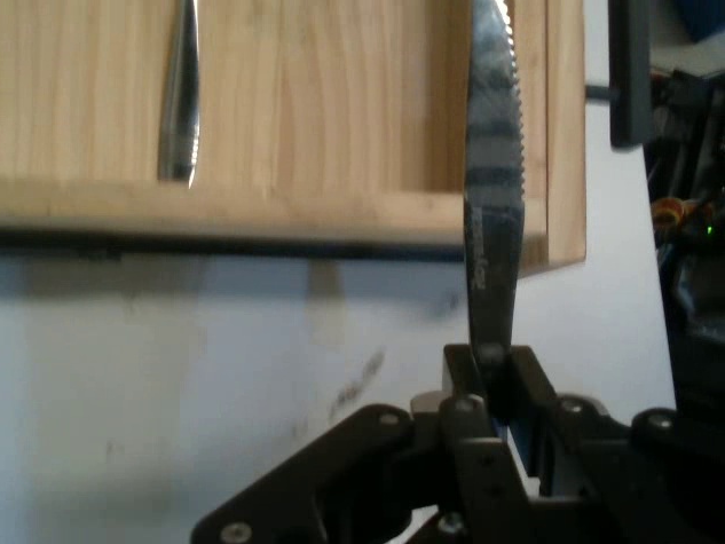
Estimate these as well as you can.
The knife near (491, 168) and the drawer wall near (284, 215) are 126 millimetres apart.
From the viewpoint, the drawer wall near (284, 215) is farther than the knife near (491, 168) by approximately 108 millimetres.
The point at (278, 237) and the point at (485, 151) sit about 146 millimetres from each other.
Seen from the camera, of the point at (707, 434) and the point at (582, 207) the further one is the point at (582, 207).
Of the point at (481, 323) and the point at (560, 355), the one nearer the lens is the point at (481, 323).
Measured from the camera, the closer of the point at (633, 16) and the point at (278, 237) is the point at (278, 237).
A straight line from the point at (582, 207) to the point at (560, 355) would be 121 millimetres long.
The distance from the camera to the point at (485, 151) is 172 millimetres.
